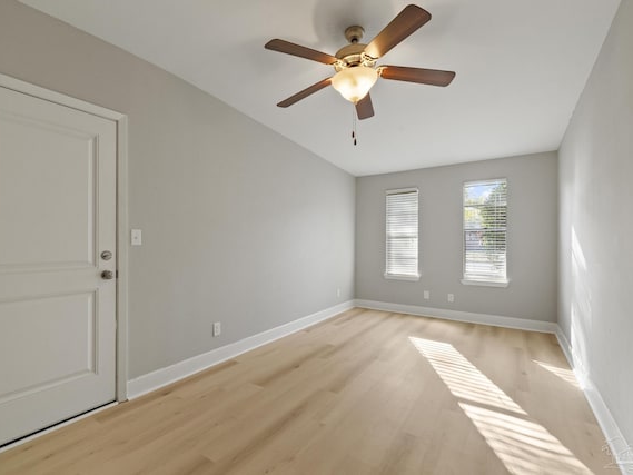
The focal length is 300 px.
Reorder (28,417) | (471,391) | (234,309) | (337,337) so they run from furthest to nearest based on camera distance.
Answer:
1. (337,337)
2. (234,309)
3. (471,391)
4. (28,417)

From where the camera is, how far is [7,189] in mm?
1706

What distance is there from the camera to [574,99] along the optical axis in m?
2.89

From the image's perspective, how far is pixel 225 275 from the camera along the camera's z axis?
305 centimetres

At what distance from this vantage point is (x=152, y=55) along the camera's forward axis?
89.9 inches

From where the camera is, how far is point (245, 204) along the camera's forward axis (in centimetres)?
329

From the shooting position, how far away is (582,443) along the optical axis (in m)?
1.87

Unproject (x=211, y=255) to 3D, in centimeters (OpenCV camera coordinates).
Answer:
(-103, 18, 292)

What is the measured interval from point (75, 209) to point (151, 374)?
1393 millimetres

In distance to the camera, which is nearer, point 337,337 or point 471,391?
point 471,391

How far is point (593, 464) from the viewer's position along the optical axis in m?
1.69

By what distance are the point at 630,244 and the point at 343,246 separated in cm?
394

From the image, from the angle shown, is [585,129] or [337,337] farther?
[337,337]

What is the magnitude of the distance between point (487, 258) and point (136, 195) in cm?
475

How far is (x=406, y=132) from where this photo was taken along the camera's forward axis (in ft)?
12.1

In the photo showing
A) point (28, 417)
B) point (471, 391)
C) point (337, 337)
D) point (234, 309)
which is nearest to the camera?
point (28, 417)

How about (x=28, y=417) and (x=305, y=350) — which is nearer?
(x=28, y=417)

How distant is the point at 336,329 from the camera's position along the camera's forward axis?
4185mm

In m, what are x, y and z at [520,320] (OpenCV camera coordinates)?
(2.94, 1.21, 4.42)

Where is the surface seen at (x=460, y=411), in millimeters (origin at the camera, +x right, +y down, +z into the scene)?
(1031, 1253, 2193)

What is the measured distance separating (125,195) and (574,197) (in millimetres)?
4111

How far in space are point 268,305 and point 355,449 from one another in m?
2.07

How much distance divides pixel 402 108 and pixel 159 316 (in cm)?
299
